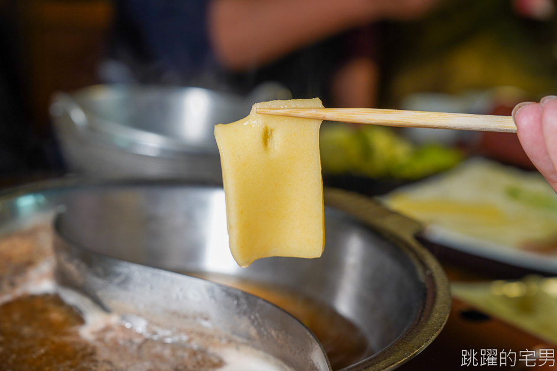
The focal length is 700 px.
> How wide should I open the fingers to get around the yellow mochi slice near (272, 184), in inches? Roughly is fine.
2 in
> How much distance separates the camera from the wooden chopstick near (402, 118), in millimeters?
306 mm
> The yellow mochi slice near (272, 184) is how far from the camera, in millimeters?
343 mm
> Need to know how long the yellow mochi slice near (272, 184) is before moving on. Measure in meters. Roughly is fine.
0.07 m
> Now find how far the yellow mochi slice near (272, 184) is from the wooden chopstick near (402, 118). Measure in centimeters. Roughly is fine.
7 cm
